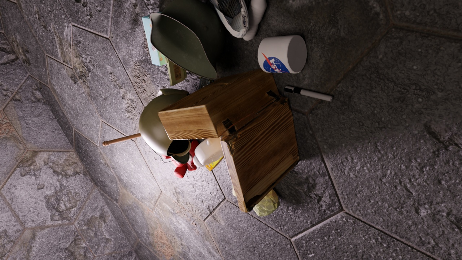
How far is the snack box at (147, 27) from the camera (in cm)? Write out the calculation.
Edges: (146, 15), (160, 66)
Actual size across the view ≈ 18.5 cm
Size in pixels = √((160 - 146)² + (66 - 15)²) = 53 px
Focal length ≈ 330 px
Distance from the camera = focal length × actual size / size in pixels = 330 × 18.5 / 53 = 115.2 cm
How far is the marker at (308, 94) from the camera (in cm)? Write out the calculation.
Edges: (283, 87), (333, 98)
Actual size across the view ≈ 13.6 cm
Size in pixels = √((333 - 283)² + (98 - 87)²) = 51 px
Distance from the camera = focal length × actual size / size in pixels = 330 × 13.6 / 51 = 88.0 cm
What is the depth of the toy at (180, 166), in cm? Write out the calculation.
Edges: (163, 158), (197, 140)
Actual size across the view ≈ 16.2 cm
Size in pixels = √((197 - 163)² + (158 - 140)²) = 38 px
Distance from the camera = focal length × actual size / size in pixels = 330 × 16.2 / 38 = 140.7 cm
